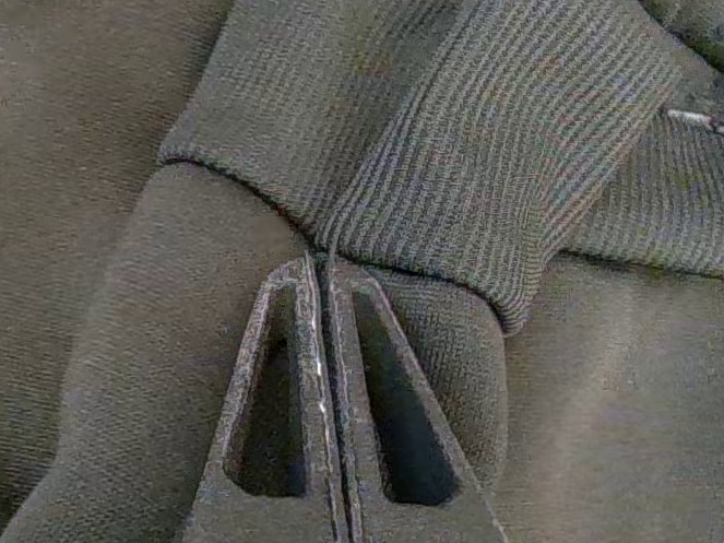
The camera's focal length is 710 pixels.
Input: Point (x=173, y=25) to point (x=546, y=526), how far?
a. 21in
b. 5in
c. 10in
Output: b
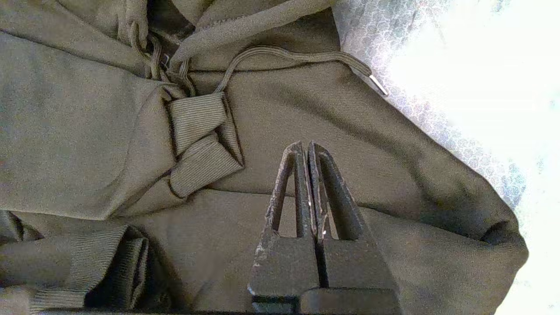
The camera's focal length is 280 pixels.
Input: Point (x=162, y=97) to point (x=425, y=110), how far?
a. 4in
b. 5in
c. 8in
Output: c
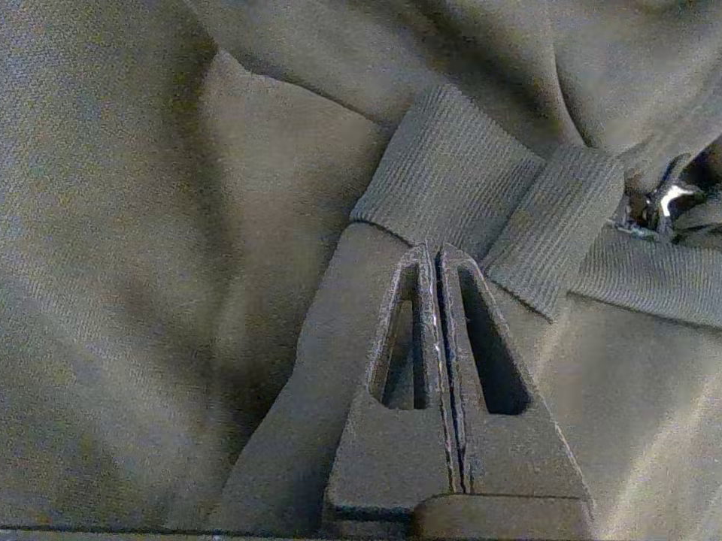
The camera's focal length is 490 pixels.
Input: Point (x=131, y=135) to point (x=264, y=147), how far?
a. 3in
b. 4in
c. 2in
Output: c
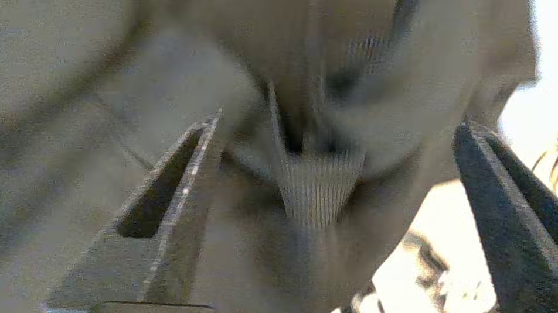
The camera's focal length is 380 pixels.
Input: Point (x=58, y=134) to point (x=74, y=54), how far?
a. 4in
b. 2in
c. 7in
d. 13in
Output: b
